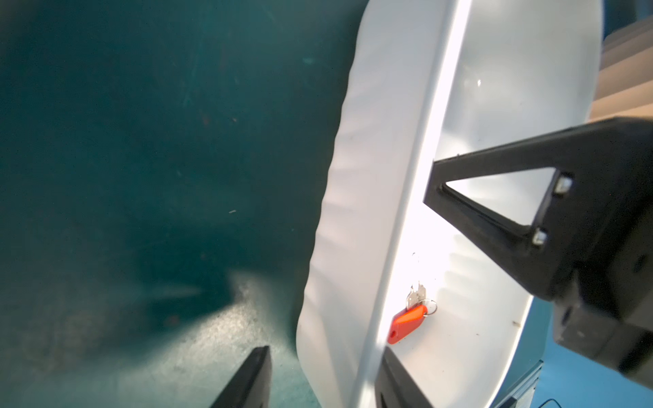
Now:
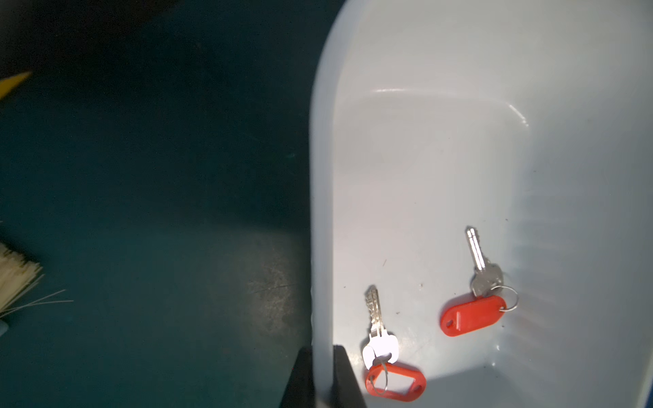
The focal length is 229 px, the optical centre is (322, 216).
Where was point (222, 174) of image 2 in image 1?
[221, 41]
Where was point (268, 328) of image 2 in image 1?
[238, 289]
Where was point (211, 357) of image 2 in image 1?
[136, 340]
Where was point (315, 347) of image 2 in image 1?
moved
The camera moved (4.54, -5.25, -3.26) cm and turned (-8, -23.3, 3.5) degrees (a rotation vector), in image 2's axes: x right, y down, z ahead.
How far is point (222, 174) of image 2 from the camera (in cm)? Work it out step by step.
Same point in image 1: (221, 41)
Lens distortion: small, but non-square pixels can throw off triangulation
Depth by eye ~ 11.9 cm
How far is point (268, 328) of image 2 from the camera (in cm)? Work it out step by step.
Same point in image 1: (238, 289)
Lens distortion: small, but non-square pixels can throw off triangulation
Depth by eye ~ 15.4 cm
